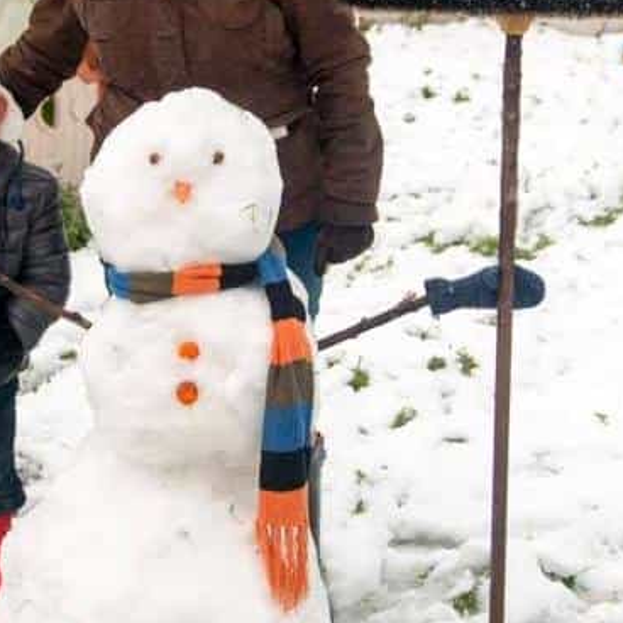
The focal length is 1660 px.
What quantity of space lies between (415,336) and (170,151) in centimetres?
239

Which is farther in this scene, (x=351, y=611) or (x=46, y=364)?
(x=46, y=364)

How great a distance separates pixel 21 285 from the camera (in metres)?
3.17

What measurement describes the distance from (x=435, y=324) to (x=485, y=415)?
2.08 feet

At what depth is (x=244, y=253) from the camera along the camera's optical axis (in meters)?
2.69

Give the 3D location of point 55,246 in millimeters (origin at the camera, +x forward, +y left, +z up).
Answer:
(3261, 507, 128)

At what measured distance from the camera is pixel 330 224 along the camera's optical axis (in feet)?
9.73

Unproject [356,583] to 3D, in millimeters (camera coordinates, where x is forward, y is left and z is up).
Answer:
(3536, -93, -569)

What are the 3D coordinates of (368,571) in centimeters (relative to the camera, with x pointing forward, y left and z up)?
(357, -12, -55)

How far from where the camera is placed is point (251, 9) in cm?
286

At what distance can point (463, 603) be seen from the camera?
137 inches

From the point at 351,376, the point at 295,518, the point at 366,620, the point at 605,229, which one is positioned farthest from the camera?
the point at 605,229

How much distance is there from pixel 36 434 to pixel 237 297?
5.72ft

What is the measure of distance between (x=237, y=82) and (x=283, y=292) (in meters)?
0.44

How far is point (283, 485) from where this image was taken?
2674 millimetres

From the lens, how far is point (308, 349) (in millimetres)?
2699

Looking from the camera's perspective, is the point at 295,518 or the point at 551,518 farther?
the point at 551,518

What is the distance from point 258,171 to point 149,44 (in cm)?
37

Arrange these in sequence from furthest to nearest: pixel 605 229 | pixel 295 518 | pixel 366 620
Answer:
pixel 605 229 > pixel 366 620 > pixel 295 518

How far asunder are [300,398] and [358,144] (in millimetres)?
528

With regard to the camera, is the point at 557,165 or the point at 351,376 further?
the point at 557,165

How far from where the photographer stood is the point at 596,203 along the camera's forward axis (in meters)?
6.06

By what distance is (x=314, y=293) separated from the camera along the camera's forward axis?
3.17 metres
